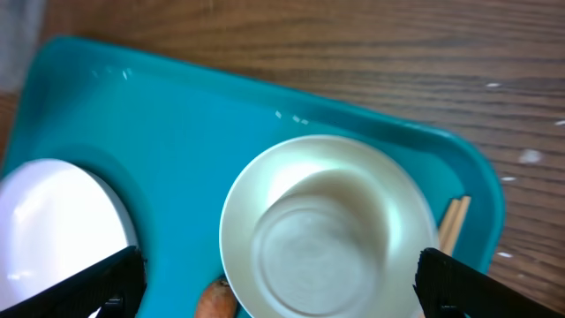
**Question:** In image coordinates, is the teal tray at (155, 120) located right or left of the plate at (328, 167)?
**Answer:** left

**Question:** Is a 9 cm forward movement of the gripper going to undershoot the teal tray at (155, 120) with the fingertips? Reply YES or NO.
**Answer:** YES

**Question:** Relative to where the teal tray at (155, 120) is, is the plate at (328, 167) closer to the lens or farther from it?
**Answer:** closer

